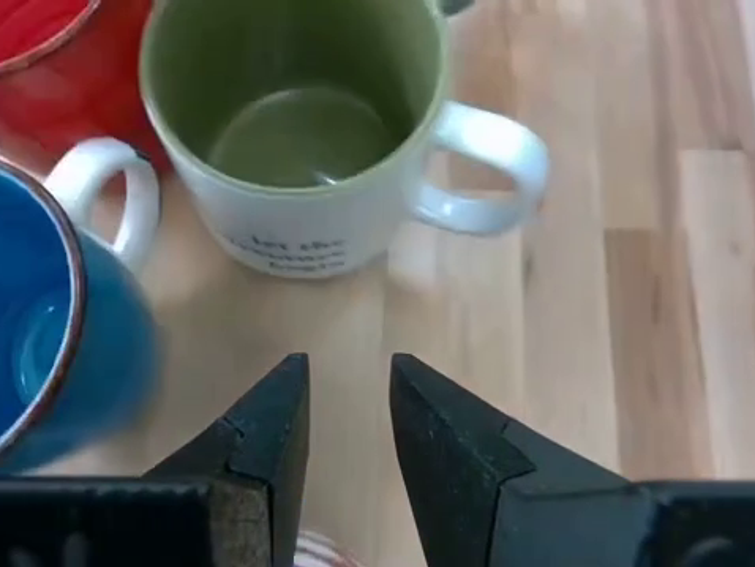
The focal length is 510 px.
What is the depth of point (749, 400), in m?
0.247
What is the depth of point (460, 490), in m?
0.071
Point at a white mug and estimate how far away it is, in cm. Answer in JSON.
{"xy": [304, 231], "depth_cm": 16.8}
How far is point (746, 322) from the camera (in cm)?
25.6
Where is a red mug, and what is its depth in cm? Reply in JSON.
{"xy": [19, 65], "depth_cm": 14.3}
